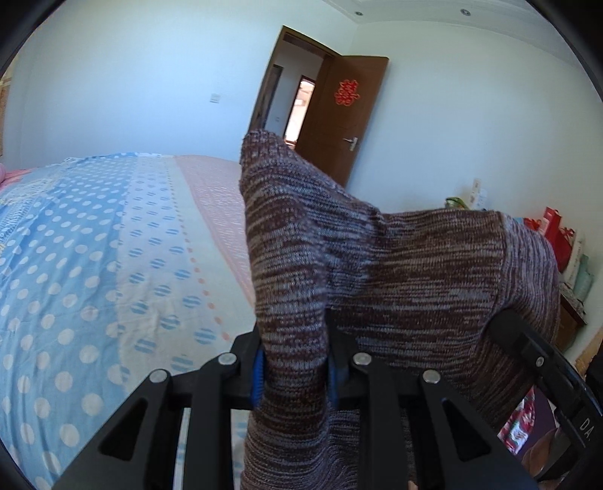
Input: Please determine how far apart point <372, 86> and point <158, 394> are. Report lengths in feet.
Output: 8.3 feet
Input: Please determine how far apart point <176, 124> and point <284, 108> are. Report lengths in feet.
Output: 8.7 feet
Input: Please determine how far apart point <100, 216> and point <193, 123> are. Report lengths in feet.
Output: 5.9 feet
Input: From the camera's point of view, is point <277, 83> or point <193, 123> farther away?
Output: point <277, 83>
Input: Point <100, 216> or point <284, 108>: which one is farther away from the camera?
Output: point <284, 108>
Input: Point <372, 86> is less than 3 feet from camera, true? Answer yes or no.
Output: no
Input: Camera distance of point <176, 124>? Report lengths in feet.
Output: 5.4 feet
